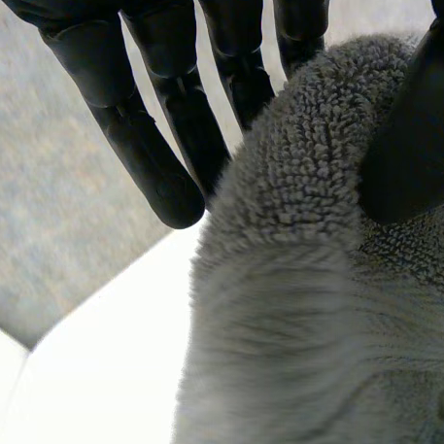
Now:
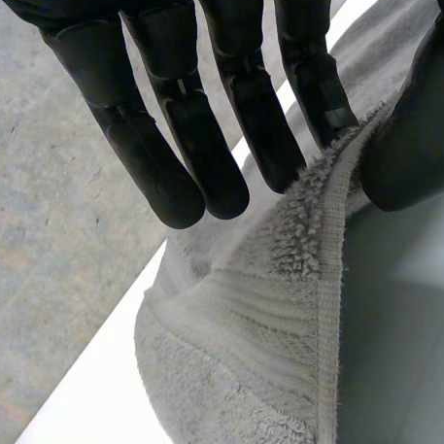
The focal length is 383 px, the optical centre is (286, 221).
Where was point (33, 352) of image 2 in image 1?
[84, 260]
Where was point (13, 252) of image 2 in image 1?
[87, 176]
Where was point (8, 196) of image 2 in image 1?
[94, 127]
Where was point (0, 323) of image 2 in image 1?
[65, 230]
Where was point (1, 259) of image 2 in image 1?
[77, 179]
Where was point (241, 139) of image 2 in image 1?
hidden
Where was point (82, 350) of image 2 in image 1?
[121, 270]
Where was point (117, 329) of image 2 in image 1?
[152, 270]
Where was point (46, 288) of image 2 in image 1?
[106, 212]
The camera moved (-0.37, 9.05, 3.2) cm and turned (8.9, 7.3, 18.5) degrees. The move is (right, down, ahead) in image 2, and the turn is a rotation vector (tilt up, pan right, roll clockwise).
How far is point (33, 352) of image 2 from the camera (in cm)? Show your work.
Match in image 1: (84, 260)
Lens distortion: small
Corrected for the turn = (84, 260) rotated by (-8.9, -7.3, -18.5) degrees = (43, 406)
Disparity in y = 406 - 352 = 54 px
Pixels from centre = 406 - 221 = 185 px
Depth = (focal length * move down - pixels from centre * move ahead) / disparity = (383 * 9.05 - 185 * 3.2) / 54 = (3466.15 - 592) / 54 = 2874.15 / 54 = 53.2 cm
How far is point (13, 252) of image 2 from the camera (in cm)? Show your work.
Match in image 1: (87, 176)
Lens distortion: small
Corrected for the turn = (87, 176) rotated by (-8.9, -7.3, -18.5) degrees = (25, 313)
Disparity in y = 313 - 252 = 61 px
Pixels from centre = 313 - 221 = 92 px
Depth = (focal length * move down - pixels from centre * move ahead) / disparity = (383 * 9.05 - 92 * 3.2) / 61 = (3466.15 - 294.4) / 61 = 3171.75 / 61 = 52.0 cm
